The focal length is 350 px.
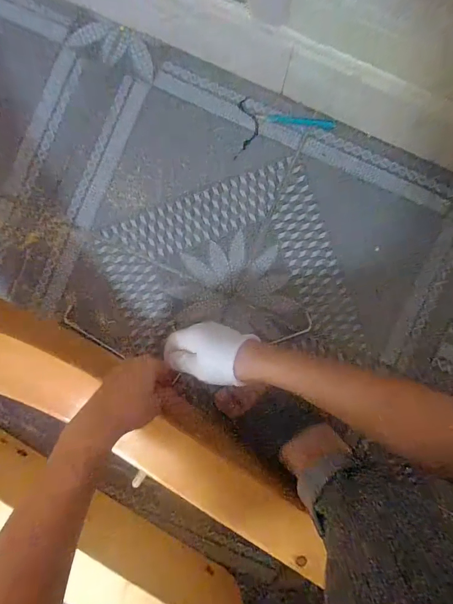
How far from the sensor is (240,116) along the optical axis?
0.49m

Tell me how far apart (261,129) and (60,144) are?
0.956 feet

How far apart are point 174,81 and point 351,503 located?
56.6cm

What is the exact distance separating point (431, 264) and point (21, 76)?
2.116 feet

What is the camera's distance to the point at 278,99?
0.49 m

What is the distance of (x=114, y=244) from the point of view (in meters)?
0.51

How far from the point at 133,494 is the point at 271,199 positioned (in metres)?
0.48

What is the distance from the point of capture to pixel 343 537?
316mm

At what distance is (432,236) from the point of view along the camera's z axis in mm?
487

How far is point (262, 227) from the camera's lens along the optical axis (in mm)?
499

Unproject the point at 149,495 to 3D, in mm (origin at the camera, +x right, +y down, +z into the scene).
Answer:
(-117, 294, 525)

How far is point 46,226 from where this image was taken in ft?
1.67

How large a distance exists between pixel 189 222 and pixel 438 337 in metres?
0.40

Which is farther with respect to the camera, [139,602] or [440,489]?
[139,602]

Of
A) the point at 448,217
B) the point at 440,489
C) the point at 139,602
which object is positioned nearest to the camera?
the point at 440,489

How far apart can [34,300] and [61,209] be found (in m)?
0.14

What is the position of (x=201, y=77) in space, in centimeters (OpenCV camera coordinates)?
(-3.6, -31.9, 49.1)

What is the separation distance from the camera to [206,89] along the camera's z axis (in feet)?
1.62

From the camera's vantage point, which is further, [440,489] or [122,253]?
[122,253]

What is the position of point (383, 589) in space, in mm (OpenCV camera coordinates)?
(128, 234, 282)

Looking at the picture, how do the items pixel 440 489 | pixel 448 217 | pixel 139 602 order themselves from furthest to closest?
pixel 448 217 → pixel 139 602 → pixel 440 489

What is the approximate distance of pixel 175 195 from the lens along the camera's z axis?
50.2 centimetres

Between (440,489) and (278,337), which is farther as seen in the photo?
(278,337)
